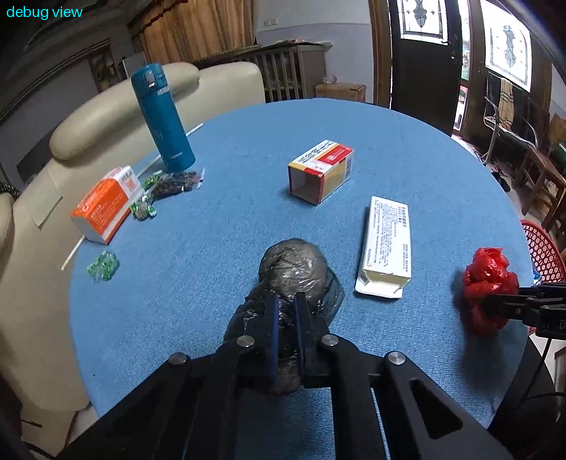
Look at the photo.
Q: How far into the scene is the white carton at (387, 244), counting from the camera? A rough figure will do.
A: 19 cm
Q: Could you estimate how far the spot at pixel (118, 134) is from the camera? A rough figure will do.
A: 40 cm
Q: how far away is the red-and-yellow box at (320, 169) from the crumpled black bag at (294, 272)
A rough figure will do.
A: 13 cm
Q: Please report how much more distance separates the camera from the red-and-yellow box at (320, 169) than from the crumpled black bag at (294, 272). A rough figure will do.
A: 8 cm
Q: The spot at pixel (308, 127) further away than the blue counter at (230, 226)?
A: yep
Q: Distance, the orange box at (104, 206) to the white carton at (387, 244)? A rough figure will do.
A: 40 cm
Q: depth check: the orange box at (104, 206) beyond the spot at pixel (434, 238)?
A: yep
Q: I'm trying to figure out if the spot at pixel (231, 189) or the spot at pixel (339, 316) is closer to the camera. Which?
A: the spot at pixel (339, 316)
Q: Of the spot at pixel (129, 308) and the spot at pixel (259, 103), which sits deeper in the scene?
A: the spot at pixel (259, 103)
